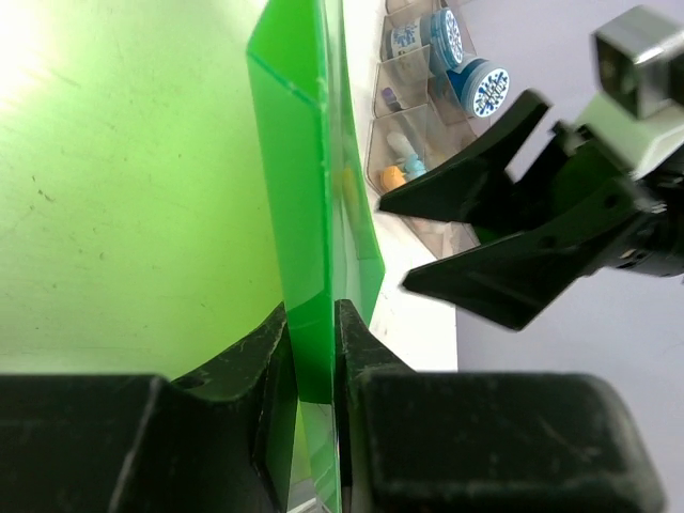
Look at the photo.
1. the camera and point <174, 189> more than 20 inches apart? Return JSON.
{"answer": false}
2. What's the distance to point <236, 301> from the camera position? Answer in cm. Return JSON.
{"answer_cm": 25.6}
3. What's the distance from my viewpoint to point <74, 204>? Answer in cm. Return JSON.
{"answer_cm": 18.1}
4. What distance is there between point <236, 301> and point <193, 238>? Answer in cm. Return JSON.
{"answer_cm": 4.8}
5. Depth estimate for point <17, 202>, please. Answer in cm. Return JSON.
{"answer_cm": 16.3}
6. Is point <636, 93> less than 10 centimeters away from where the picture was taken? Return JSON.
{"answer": false}
